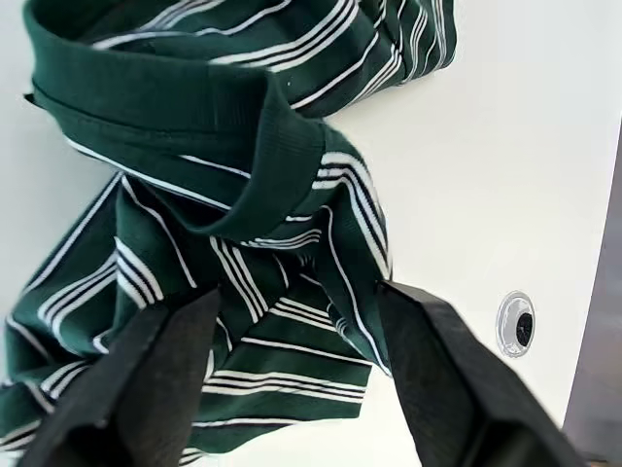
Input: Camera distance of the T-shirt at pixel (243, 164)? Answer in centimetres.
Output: 8.5
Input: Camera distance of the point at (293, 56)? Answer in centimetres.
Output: 12.6
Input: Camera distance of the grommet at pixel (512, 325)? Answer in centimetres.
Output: 26.9
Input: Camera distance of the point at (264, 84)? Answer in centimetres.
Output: 7.7
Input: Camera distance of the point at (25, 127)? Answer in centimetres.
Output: 10.8
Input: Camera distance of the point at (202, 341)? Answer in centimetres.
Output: 8.6
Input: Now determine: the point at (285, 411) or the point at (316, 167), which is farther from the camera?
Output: point at (285, 411)
